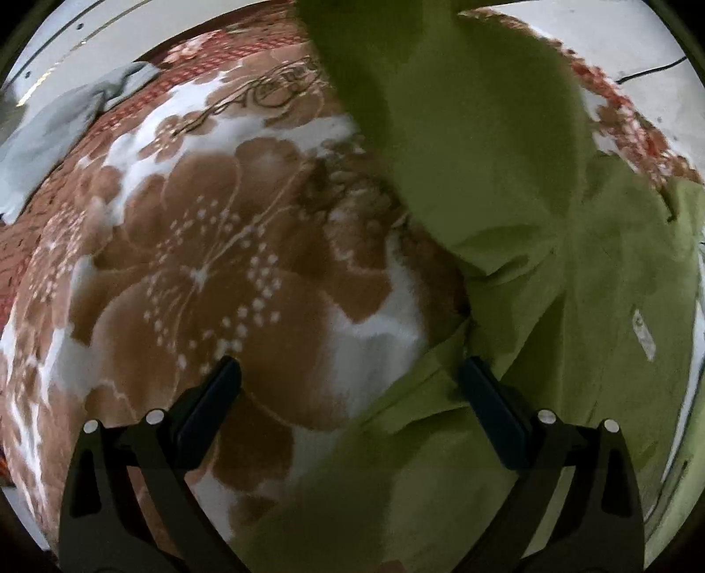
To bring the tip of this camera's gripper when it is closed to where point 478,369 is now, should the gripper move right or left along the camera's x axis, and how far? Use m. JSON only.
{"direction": "right", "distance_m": 0.047}

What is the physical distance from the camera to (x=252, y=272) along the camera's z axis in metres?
0.133

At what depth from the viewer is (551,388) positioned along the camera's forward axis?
0.100 m

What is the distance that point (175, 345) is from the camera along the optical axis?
0.118 meters

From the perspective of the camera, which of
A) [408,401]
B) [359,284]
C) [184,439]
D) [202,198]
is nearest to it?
[184,439]

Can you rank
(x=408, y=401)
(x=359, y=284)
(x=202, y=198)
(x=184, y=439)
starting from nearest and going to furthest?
1. (x=184, y=439)
2. (x=408, y=401)
3. (x=359, y=284)
4. (x=202, y=198)

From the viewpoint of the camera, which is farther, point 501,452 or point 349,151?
point 349,151

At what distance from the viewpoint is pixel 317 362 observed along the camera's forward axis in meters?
0.118

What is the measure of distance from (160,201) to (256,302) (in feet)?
0.382

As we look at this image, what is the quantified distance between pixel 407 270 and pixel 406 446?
0.084 m

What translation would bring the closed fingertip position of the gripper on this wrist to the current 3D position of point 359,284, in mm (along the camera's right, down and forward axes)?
(2, -38, 1)

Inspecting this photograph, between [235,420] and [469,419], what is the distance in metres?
0.108

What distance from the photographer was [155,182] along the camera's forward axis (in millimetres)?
159

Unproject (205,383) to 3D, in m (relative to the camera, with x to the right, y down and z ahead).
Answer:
(-0.055, 0.036, 0.086)

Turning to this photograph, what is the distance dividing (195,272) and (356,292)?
0.295ft

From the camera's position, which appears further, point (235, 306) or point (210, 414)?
point (235, 306)

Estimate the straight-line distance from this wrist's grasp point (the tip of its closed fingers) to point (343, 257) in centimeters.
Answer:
5.2

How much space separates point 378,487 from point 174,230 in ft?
0.598

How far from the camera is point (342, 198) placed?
0.492 feet

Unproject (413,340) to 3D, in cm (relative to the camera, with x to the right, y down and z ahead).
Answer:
(2.8, 2.5, 12.1)

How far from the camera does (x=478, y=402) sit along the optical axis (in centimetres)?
8.9

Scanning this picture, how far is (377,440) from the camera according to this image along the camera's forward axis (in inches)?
4.12

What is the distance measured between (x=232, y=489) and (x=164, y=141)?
271mm

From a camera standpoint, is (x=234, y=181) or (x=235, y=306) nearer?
(x=235, y=306)

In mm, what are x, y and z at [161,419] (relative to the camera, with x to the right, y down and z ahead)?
(-59, 41, 61)

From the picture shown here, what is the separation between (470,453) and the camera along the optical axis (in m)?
0.100

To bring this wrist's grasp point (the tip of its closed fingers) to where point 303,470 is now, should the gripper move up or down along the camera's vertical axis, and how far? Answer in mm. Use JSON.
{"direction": "down", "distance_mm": 45}
